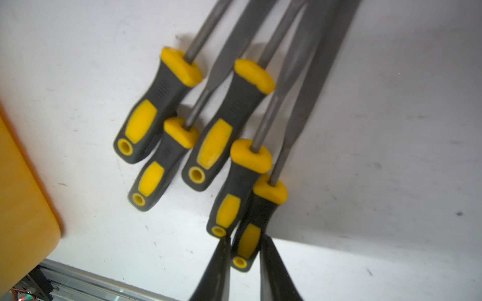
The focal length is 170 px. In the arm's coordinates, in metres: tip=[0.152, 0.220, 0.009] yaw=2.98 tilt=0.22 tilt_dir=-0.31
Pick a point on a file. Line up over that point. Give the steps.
File: at (260, 211)
Spot straight below the gripper: (242, 245)
Offset right in the image ≈ 0.009 m
Offset up in the image ≈ 0.028 m
Image right, in the arm's axes = (cos(yaw), sin(yaw)) = (cos(2.98), sin(2.98)) = (-0.987, 0.161)
Image up, in the arm's axes = (-sin(yaw), cos(yaw)) = (-0.161, -0.987)
Move = offset right * image right + offset up * image up = 0.009 * (-0.987, 0.161) + 0.028 * (-0.161, -0.987) = (-0.013, -0.026) m
Goal = tip + move = (0.152, 0.220) + (-0.013, -0.026) = (0.139, 0.194) m
Distance to move = sqrt((-0.013)^2 + (-0.026)^2) = 0.029 m
Lined up already (within 0.02 m)? 0.029 >= 0.02, so no
